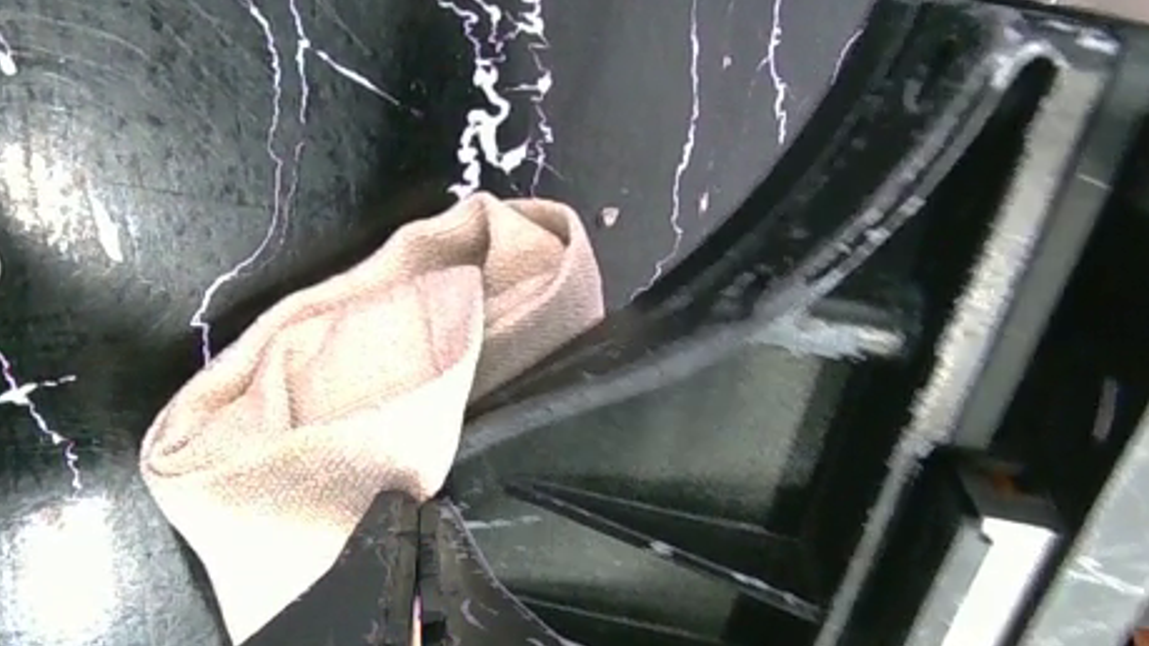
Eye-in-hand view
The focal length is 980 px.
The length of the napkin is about 3.3 in.
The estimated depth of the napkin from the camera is 5.9 in.
